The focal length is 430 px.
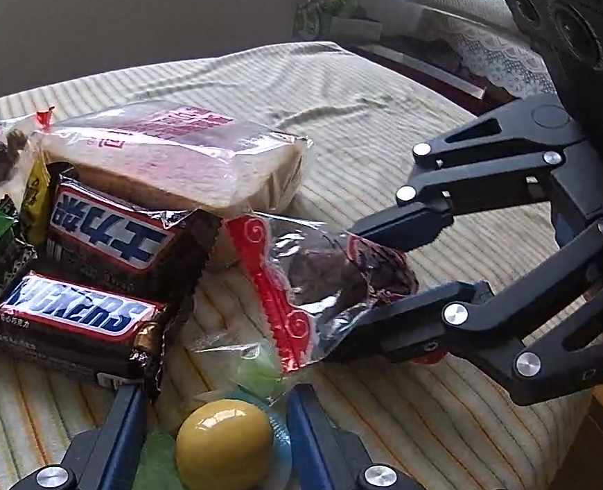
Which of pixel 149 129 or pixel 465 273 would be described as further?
pixel 465 273

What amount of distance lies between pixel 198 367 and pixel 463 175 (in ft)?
0.390

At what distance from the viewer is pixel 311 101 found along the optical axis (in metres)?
0.352

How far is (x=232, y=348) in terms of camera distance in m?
0.144

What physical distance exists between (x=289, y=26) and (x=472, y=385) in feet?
3.142

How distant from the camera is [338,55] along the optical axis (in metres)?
0.485

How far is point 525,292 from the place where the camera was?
0.109 metres

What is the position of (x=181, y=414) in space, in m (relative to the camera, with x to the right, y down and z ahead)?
(-0.036, 0.052, 0.119)

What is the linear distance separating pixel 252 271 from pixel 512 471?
4.73 inches

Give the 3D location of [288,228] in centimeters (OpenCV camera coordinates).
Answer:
(-0.4, -0.5, 13.8)

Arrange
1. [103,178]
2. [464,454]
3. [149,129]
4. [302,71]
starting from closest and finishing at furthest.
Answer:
1. [464,454]
2. [103,178]
3. [149,129]
4. [302,71]

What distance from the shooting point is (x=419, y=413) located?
13.9 cm

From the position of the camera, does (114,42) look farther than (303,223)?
Yes

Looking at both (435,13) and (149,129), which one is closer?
(149,129)

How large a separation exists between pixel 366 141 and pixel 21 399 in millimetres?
276

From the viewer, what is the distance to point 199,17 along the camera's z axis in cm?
75.4

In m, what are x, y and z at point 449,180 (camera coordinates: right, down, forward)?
(0.057, -0.025, 0.156)

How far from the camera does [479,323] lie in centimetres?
10.9

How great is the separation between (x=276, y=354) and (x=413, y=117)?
30.5 cm

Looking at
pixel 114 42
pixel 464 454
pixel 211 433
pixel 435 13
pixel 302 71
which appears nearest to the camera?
pixel 211 433

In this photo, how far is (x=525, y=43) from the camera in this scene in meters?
1.301

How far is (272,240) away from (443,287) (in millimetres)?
57

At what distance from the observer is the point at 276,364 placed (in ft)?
0.453
